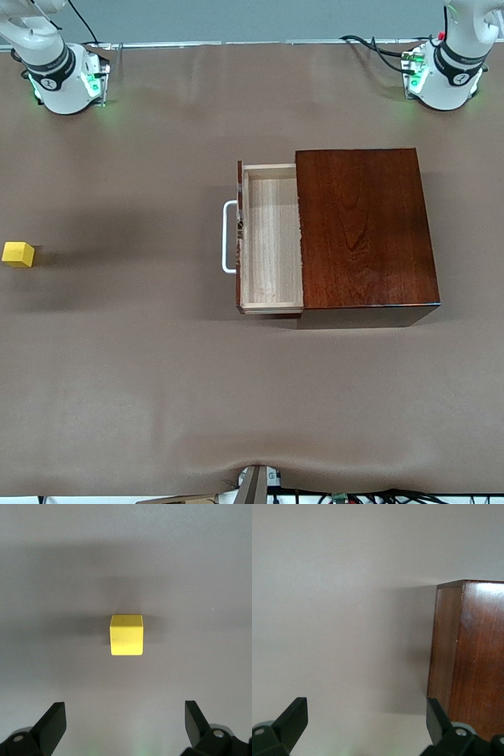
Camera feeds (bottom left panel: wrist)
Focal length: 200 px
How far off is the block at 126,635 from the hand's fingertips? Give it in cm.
14.4 cm in a straight line.
